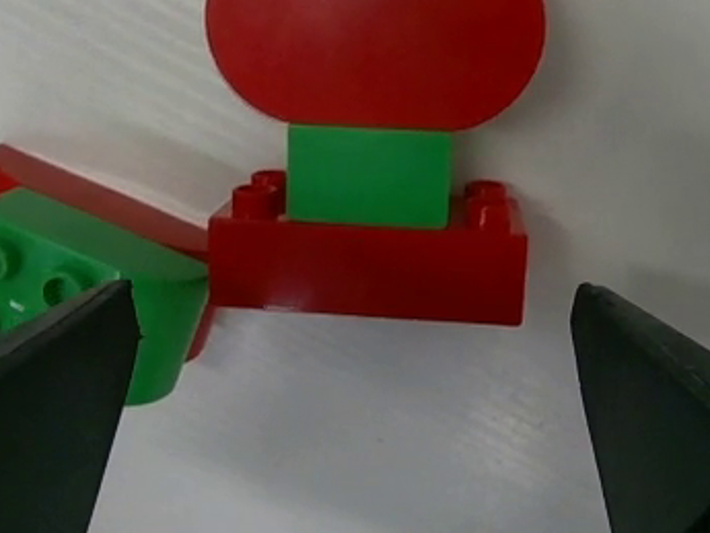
Set the gripper width for the glossy green brick at pixel <348, 175>: how wide is it? Report lengths in cm. A rough figure will do.
Answer: 2 cm
Please, the length of the glossy green brick at pixel <348, 175>? Report lengths in cm. A rough figure will do.
Answer: 3 cm
how far away is the glossy green brick at pixel <348, 175> from the red oval plate at pixel <348, 21>
Report lengths in cm. A rough figure will do.
Answer: 3 cm
